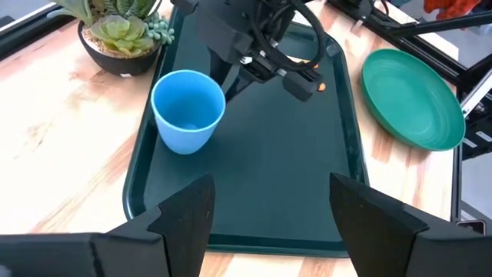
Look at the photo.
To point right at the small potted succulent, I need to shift 17.8 cm left and 7.9 cm up.
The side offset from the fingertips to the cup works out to 9.2 cm left.
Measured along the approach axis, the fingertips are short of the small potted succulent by 25.2 cm.
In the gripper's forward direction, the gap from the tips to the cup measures 23.3 cm.
